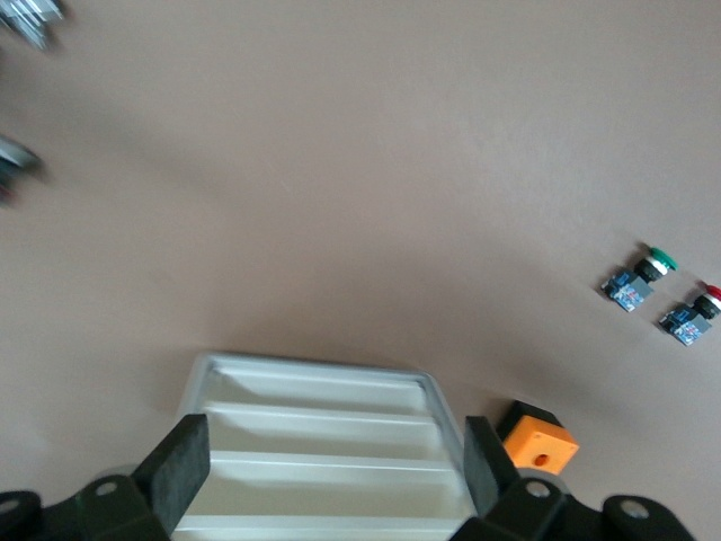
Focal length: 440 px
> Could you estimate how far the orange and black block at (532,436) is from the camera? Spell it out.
fifty-five centimetres
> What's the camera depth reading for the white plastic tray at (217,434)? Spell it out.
forty-four centimetres
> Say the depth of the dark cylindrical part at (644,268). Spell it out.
fifty-three centimetres
